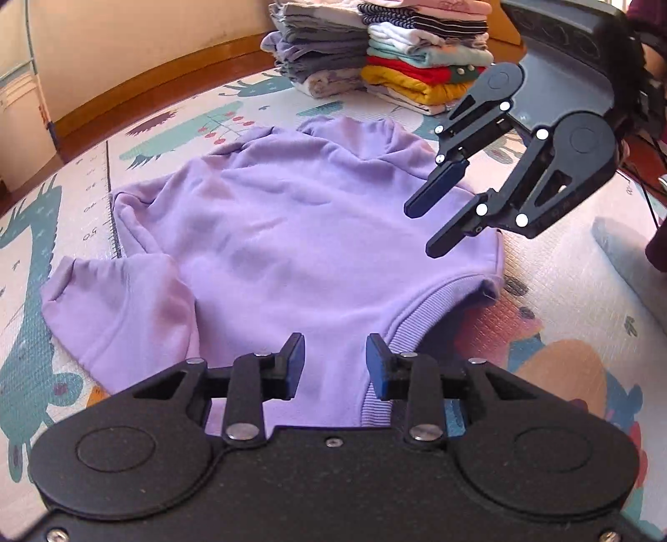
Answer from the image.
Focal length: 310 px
The distance between the lens and the surface at 480,209 is 18.4 centimeters.
Of the two, the surface at 367,138 and the surface at 536,134, the one nearest the camera is the surface at 536,134.
The surface at 536,134 and the surface at 512,110 sit about 3.2 centimeters from each other.
The camera sees the surface at 512,110 at a depth of 17.0 centimeters.
The surface at 533,119 appears at a camera distance of 15.4 centimeters.
The camera's distance to the surface at 94,244 comes out to 34.0 centimeters.
Relative to the camera, the surface at 367,40 sits at a depth of 57.5 centimeters.
